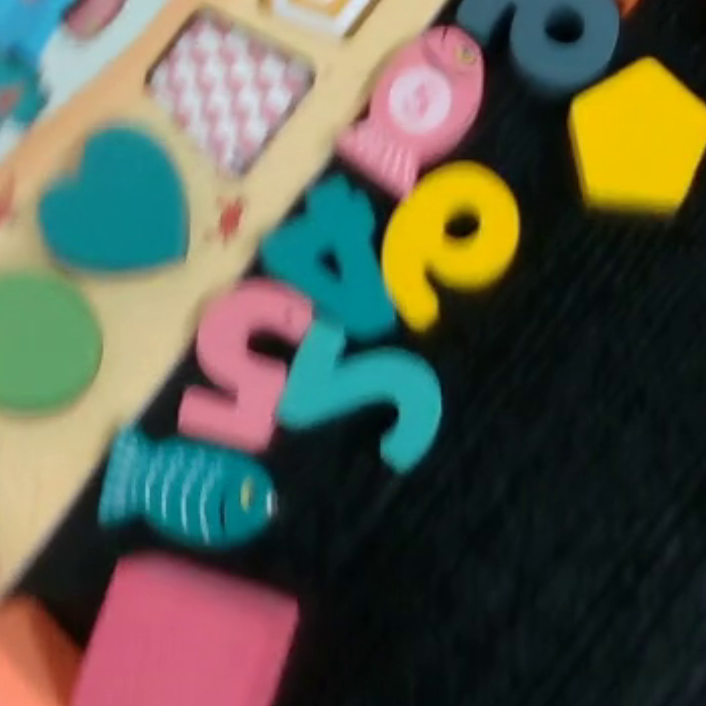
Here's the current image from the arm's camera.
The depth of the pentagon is 295 mm.
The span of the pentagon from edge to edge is 33 mm.
